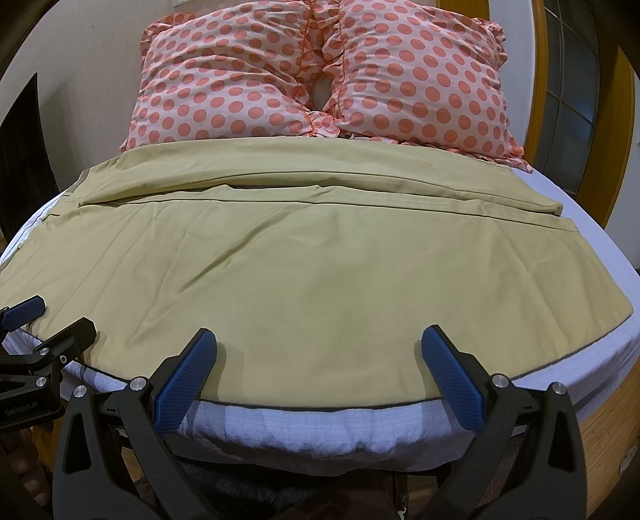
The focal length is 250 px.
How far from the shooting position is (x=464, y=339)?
108 millimetres

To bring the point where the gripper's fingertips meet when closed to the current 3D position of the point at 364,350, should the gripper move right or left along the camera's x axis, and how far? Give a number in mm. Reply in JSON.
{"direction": "right", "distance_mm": 20}

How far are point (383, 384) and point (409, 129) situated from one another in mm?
416

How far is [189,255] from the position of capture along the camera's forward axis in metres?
0.16

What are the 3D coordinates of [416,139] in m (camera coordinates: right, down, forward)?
(0.174, -0.217, 0.381)

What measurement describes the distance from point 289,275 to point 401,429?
0.10m

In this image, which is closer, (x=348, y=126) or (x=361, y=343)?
(x=361, y=343)

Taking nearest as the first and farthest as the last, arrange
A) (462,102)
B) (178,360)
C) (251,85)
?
(178,360) < (462,102) < (251,85)

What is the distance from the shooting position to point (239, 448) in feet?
0.26

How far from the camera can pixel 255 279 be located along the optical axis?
0.469 ft

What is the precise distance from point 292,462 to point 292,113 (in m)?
0.49

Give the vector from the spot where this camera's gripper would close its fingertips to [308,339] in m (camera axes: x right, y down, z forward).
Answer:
(-0.006, 0.001, -0.016)

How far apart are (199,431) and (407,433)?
0.09 metres

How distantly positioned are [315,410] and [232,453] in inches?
1.85

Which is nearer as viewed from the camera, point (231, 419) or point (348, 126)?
point (231, 419)

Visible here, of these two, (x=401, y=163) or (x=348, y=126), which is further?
(x=348, y=126)

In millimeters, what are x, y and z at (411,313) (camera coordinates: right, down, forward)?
(49, 28, 123)

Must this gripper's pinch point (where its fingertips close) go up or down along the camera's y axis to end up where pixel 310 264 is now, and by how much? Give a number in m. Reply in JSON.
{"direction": "up", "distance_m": 0.034}

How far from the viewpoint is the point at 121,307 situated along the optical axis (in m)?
0.12

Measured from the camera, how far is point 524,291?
12.9 centimetres

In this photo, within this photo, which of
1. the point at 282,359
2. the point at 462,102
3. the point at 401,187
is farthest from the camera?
the point at 462,102

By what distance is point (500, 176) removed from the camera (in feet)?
0.98

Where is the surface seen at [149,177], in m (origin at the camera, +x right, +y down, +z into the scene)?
(-0.218, -0.106, 0.245)

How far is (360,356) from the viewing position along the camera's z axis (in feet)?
0.35

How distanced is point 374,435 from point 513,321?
0.352ft

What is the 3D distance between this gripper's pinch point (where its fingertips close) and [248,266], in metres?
0.06

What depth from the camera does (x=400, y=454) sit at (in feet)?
0.25
